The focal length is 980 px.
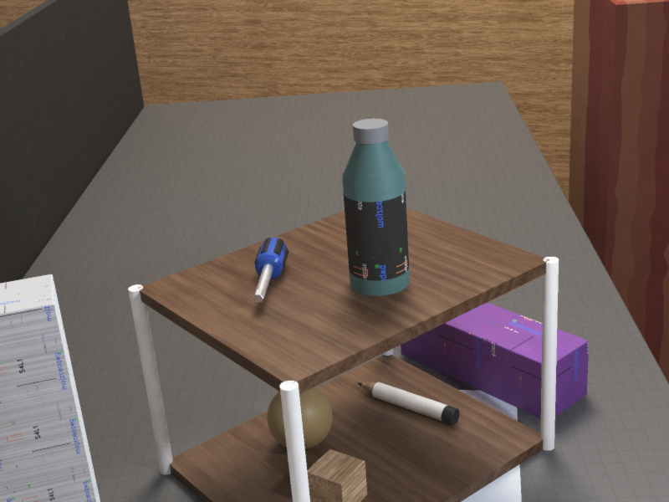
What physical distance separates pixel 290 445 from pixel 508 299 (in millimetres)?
602

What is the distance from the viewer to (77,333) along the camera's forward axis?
4.240ft

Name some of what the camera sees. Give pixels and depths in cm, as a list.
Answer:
- box (503, 357): 104.9 cm
- marker (412, 402): 103.8 cm
- block (337, 478): 88.6 cm
- bottle (375, 212): 83.3 cm

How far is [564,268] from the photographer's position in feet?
4.468

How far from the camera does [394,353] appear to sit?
1185mm

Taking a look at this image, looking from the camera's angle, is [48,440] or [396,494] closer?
[48,440]

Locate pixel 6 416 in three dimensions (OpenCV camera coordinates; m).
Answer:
(-0.229, 0.115, 0.683)

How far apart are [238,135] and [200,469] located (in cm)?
117.2

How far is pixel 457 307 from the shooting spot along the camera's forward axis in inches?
33.10

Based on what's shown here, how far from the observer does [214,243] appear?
1.536 metres

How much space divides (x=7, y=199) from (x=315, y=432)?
712 millimetres

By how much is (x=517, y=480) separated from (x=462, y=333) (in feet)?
0.638

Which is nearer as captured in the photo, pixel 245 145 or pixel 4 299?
pixel 4 299

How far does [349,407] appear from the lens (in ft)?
3.488

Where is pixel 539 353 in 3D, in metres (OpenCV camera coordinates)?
(0.216, 0.108, 1.028)

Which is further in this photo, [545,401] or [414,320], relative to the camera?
[545,401]

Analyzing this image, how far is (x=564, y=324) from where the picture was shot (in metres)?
1.220

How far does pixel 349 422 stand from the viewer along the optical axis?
1036mm
